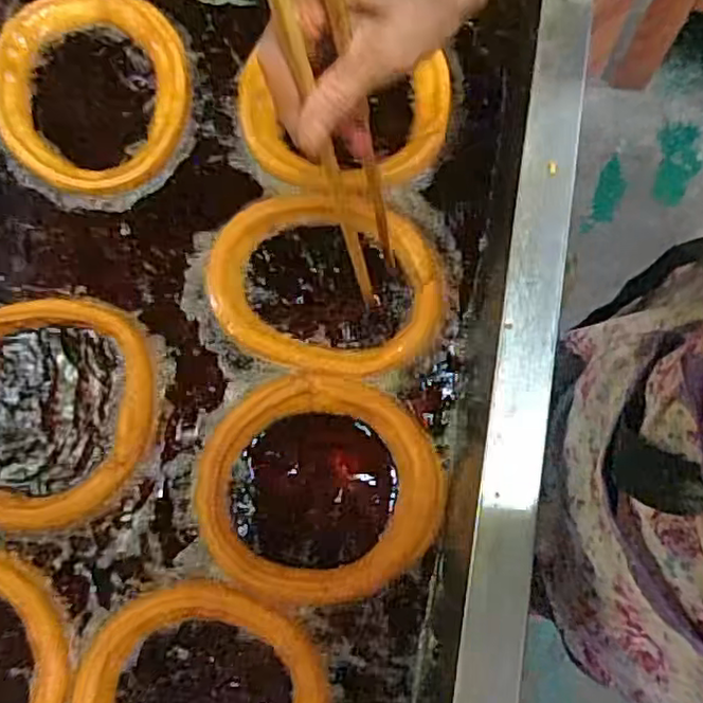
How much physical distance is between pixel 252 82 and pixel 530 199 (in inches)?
11.49

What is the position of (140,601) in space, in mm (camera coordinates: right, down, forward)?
(-167, 199, 540)

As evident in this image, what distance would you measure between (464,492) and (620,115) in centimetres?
121.2

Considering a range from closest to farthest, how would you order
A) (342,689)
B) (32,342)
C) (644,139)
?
(342,689)
(32,342)
(644,139)

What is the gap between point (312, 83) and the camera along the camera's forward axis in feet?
1.07

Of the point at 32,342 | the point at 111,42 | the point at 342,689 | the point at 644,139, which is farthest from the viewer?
the point at 644,139

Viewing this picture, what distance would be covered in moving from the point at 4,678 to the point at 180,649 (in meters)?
0.14

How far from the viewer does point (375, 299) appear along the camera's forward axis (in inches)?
23.86

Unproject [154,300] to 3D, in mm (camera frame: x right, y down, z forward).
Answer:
(-174, -45, 614)

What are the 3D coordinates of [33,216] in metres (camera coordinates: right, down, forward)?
(-0.287, -0.121, 0.639)

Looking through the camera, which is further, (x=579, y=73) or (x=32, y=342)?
(x=32, y=342)

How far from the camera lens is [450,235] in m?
0.62

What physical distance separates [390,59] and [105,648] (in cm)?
47.3

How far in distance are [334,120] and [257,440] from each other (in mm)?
309

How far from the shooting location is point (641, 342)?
1.285 feet

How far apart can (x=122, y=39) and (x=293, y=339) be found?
346mm

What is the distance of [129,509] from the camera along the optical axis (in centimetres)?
56.9

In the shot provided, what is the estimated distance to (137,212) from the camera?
633 millimetres

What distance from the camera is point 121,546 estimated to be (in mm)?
563

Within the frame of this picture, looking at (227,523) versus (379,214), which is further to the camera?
(379,214)

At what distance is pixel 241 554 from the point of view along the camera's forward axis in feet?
1.78

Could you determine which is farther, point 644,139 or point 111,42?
point 644,139

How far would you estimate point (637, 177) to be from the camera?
55.53 inches
